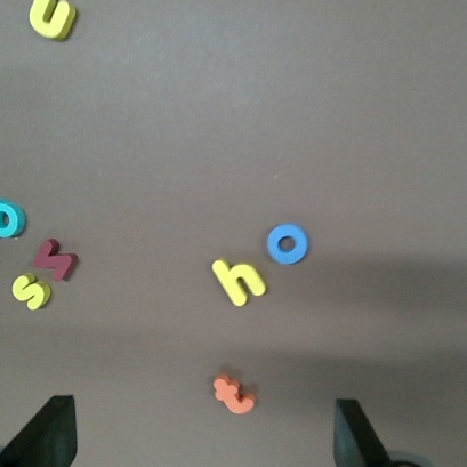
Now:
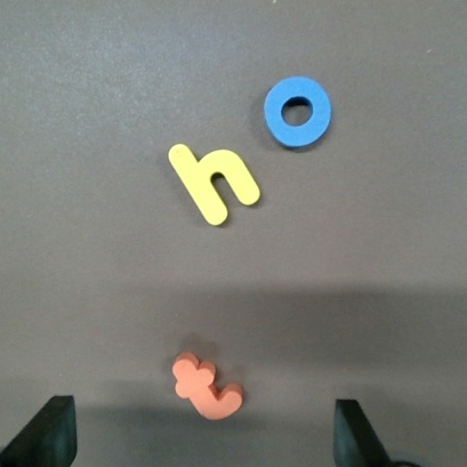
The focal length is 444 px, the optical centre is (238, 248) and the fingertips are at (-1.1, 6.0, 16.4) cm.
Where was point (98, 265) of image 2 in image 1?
[171, 323]
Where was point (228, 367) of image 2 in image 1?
[247, 383]
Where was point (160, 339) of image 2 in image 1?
[206, 365]
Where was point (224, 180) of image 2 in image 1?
[244, 281]
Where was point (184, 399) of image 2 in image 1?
[220, 401]
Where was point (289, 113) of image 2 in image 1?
[283, 244]
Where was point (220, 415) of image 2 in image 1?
[241, 411]
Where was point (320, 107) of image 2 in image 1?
[300, 242]
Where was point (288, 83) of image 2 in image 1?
[281, 228]
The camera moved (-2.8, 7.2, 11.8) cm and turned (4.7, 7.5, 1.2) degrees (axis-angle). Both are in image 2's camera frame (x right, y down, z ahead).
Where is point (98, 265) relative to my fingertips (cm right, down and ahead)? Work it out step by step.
In image 1: (171, 323)
Lens distortion: small
Without the rotation = (171, 323) rotated by (-4.7, -7.5, -1.2) degrees = (110, 366)
Shift in y = 366 - 265 = 101 px
Pixels from centre = 366 - 248 = 118 px
Depth = (focal length * move down - pixels from centre * move ahead) / shift = (444 * 7.2 - 118 * 11.8) / 101 = (3196.8 - 1392.4) / 101 = 1804.4 / 101 = 17.9 cm
Right of the camera = (x - centre x) * depth / focal length = (98 - 238) * 17.9 / 444 = -5.6 cm
Down from the camera = (y - centre y) * depth / focal length = (265 - 248) * 17.9 / 444 = 0.7 cm
From the fingertips = (right, down, depth) - fingertips = (-5.6, 0.7, 17.9) - (-1.1, 6.0, 16.4) = (-4.5, -5.3, 1.5) cm
Between the fingers? no
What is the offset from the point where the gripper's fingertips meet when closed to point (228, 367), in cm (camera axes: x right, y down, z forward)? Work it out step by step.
In image 1: (247, 383)
Lens distortion: small
Without the rotation = (247, 383) rotated by (-4.7, -7.5, -1.2) degrees = (191, 425)
Shift in y = 425 - 367 = 58 px
Pixels from centre = 425 - 248 = 177 px
Depth = (focal length * move down - pixels from centre * move ahead) / shift = (444 * 7.2 - 177 * 11.8) / 58 = (3196.8 - 2088.6) / 58 = 1108.2 / 58 = 19.1 cm
Right of the camera = (x - centre x) * depth / focal length = (228 - 238) * 19.1 / 444 = -0.4 cm
Down from the camera = (y - centre y) * depth / focal length = (367 - 248) * 19.1 / 444 = 5.1 cm
From the fingertips = (right, down, depth) - fingertips = (-0.4, 5.1, 19.1) - (-1.1, 6.0, 16.4) = (0.7, -0.9, 2.7) cm
Between the fingers? no
